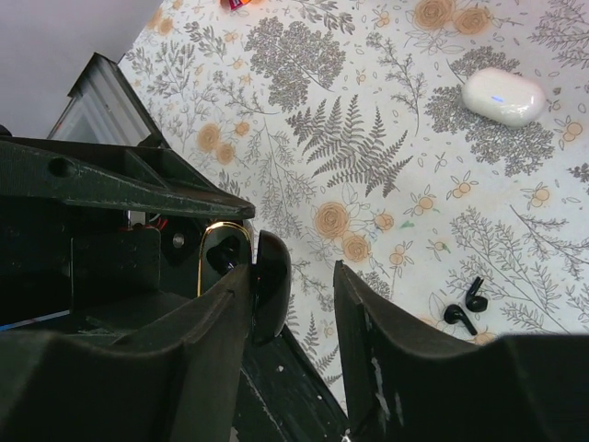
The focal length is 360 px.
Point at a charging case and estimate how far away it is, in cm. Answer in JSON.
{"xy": [495, 94], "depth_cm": 30.8}
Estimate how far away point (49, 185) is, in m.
0.147
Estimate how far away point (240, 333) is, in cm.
11.4
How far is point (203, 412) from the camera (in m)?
0.072
